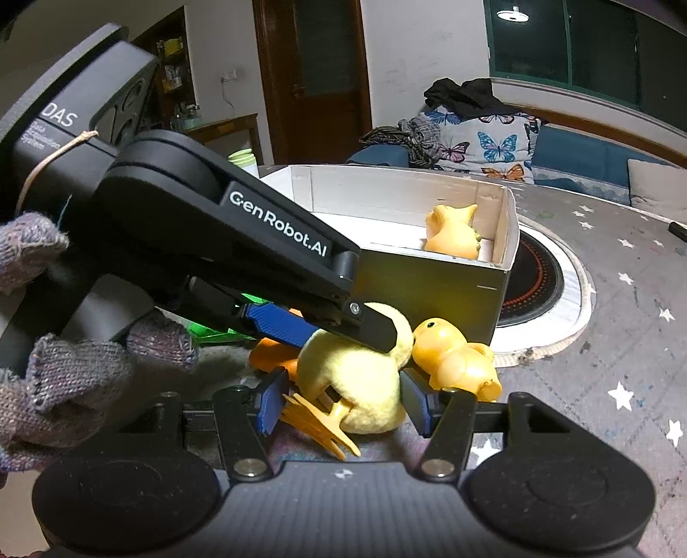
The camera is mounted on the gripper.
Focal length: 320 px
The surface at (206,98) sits 2.2 meters from the camera.
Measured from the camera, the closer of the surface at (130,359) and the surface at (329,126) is the surface at (130,359).
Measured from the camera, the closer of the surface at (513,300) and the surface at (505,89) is the surface at (513,300).
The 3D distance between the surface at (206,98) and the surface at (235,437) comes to 3.1 meters.
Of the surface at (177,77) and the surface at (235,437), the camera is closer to the surface at (235,437).
